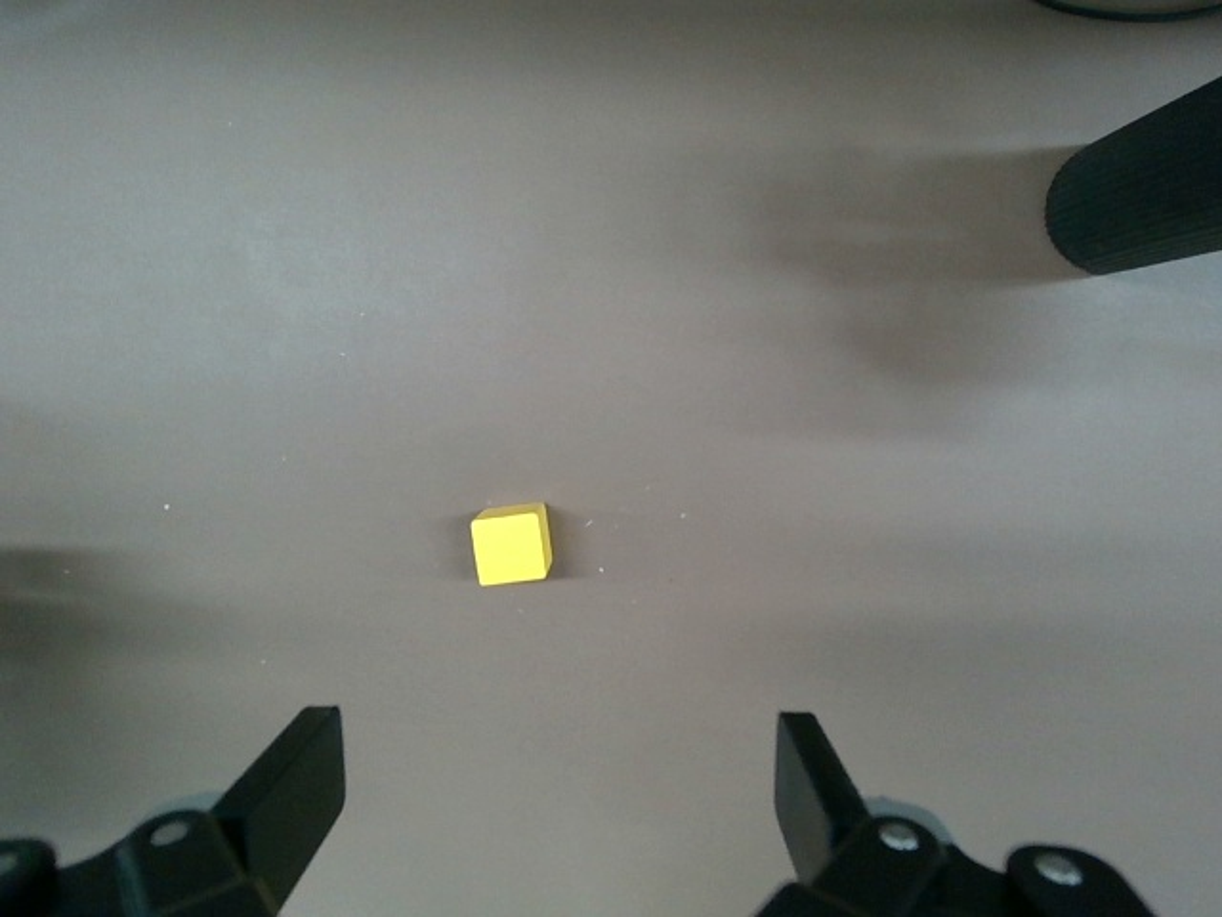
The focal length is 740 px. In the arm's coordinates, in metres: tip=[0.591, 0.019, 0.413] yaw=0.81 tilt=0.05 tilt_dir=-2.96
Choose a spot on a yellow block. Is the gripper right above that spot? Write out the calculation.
Yellow block: at (510, 543)
Where the gripper would land: (616, 490)
Gap right in the image ≈ -0.076 m
Gap up in the image ≈ -0.031 m
Image right, in the arm's axes = (cos(yaw), sin(yaw)) = (cos(0.81), sin(0.81)) = (0.689, 0.724)
Image up, in the arm's axes = (-sin(yaw), cos(yaw)) = (-0.724, 0.689)
Move = gap right × image right + gap up × image up = -0.076 × (0.689, 0.724) + (-0.031) × (-0.724, 0.689) = (-0.030, -0.076) m
New position = tip + move = (0.591, 0.019) + (-0.030, -0.076) = (0.561, -0.057) m
Length of the move = √((-0.030)² + (-0.076)²) = 0.082 m
Lined up (within 0.02 m)? 0.082 ≥ 0.02, so no
